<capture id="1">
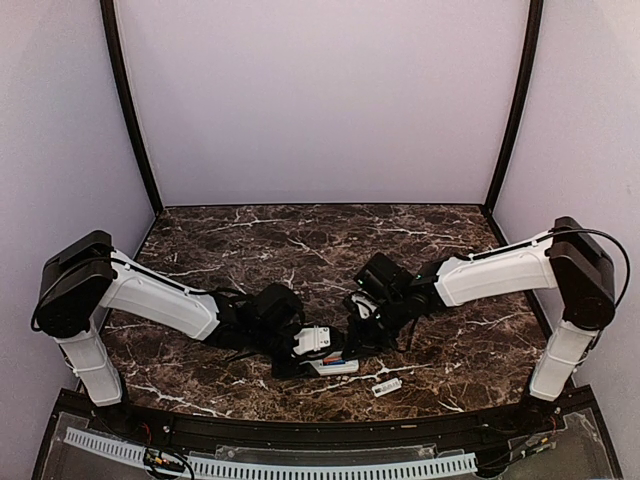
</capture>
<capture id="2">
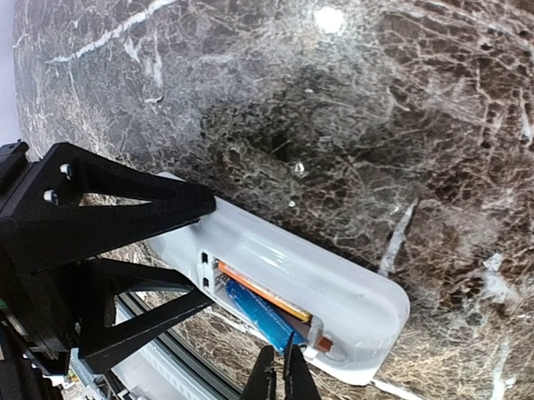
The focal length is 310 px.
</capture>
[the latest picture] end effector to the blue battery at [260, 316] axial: 0.7 inches.
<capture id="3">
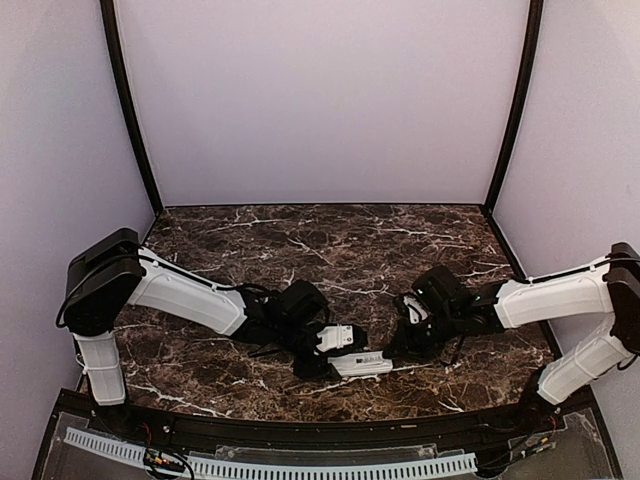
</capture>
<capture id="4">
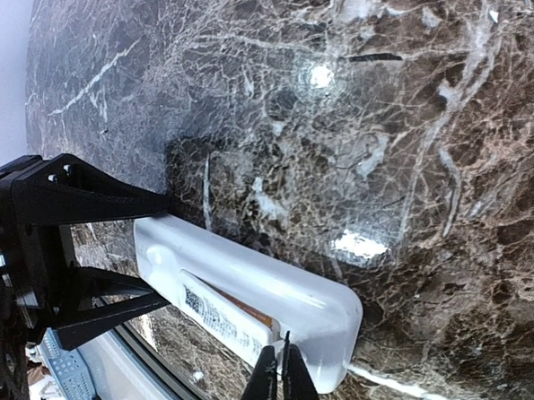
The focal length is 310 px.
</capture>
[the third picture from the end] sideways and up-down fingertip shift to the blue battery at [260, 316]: Left by 0.3 inches, up by 0.0 inches.
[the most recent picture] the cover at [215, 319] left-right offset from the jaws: Left by 1.0 inches.
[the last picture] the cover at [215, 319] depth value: 4.6 inches.
